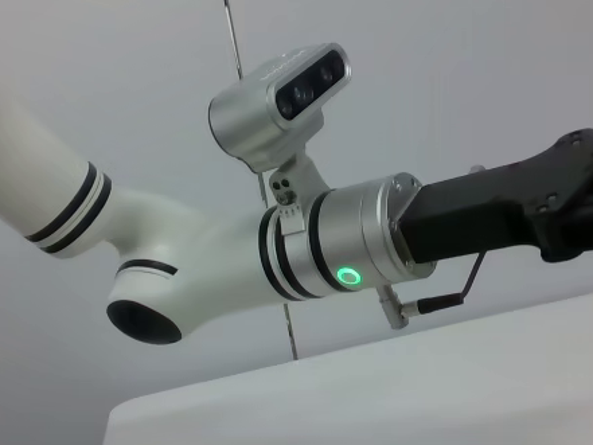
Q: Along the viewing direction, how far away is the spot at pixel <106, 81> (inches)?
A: Estimated at 30.6 inches.
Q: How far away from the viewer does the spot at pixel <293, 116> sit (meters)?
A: 0.446 meters, roughly.
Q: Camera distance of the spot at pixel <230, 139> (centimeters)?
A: The depth is 45.2 centimeters.
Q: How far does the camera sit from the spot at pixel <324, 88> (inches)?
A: About 18.2 inches from the camera.
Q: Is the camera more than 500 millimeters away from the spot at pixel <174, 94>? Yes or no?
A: yes
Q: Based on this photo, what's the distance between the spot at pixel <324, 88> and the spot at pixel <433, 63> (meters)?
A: Roughly 0.390 meters in a straight line.
